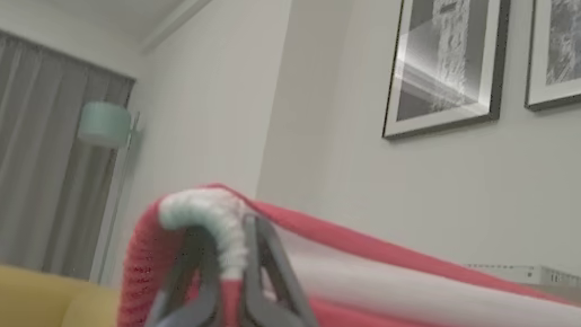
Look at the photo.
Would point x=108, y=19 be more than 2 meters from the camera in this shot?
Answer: yes
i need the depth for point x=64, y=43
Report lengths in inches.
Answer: ~138.2 inches
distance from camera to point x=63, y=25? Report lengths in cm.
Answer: ~351.5 centimeters
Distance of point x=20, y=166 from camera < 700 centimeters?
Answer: yes
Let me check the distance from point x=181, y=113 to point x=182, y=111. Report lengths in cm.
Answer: ~2.5 centimeters
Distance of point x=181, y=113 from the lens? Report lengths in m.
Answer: ~2.868 meters
